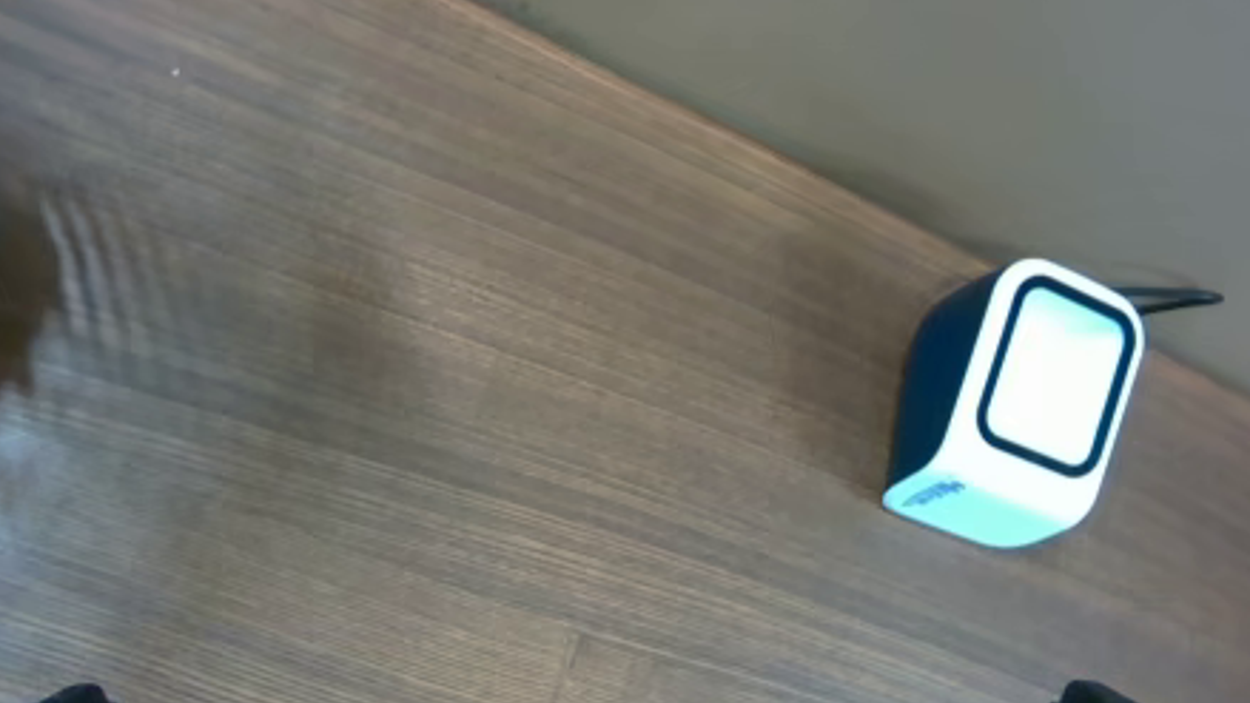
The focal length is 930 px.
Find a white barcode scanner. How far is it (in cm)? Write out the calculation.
Location: (1026, 354)
Endpoints: (937, 528), (1088, 280)
Apparent size = sqrt((1088 - 937)^2 + (528 - 280)^2) = 290 px
Physical size: about 13.9 cm
Depth = focal length * physical size / apparent size = 930 * 13.9 / 290 = 44.6 cm
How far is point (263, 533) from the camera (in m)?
0.37
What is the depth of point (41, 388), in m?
0.36
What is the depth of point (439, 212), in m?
0.44
